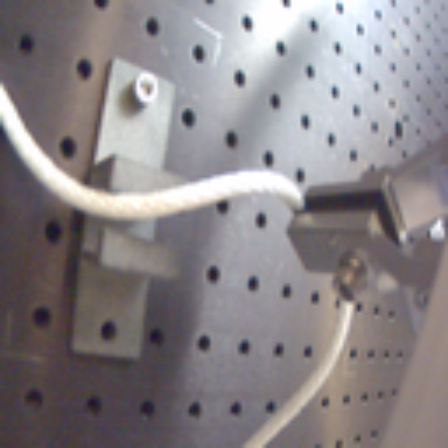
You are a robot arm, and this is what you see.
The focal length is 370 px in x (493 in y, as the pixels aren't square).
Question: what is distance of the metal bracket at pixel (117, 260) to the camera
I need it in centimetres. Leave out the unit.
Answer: 11.5

